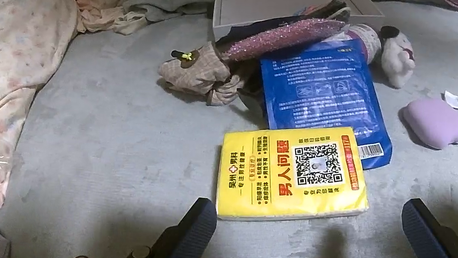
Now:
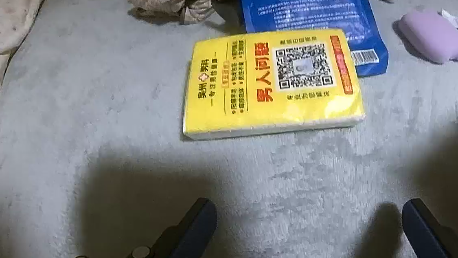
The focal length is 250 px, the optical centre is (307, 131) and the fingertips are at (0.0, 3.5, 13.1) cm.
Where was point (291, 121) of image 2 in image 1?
[307, 212]
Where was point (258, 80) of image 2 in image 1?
[279, 175]
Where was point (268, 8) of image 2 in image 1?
[288, 104]
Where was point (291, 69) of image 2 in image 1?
[307, 167]
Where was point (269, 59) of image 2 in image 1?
[289, 156]
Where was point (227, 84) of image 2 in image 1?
[254, 177]
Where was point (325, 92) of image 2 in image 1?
[335, 188]
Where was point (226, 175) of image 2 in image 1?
[251, 251]
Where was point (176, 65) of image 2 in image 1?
[207, 148]
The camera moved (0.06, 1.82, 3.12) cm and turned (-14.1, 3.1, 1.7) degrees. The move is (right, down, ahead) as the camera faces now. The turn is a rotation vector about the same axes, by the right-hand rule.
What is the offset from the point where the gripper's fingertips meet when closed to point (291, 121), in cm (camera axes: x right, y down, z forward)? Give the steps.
In image 1: (307, 212)
Lens distortion: too large to triangulate
Depth by eye ≈ 13.2 cm
Right of the camera = (x - centre x) * depth / focal length = (291 - 307) * 13.2 / 250 = -0.8 cm
Down from the camera = (y - centre y) * depth / focal length = (121 - 131) * 13.2 / 250 = -0.5 cm
From the fingertips = (right, down, depth) - fingertips = (-0.8, -0.5, 13.2) - (0.0, 3.5, 13.1) = (-0.8, -4.0, 0.1) cm
Between the fingers? no
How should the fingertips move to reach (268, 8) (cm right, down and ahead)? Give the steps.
In image 1: (288, 104)
Lens distortion: too large to triangulate
Depth by eye ≈ 16.7 cm
Right of the camera ≈ -2.9 cm
Down from the camera ≈ -9.0 cm
From the fingertips = (right, down, depth) - fingertips = (-2.9, -9.0, 16.7) - (0.0, 3.5, 13.1) = (-2.9, -12.5, 3.6) cm
Between the fingers? no
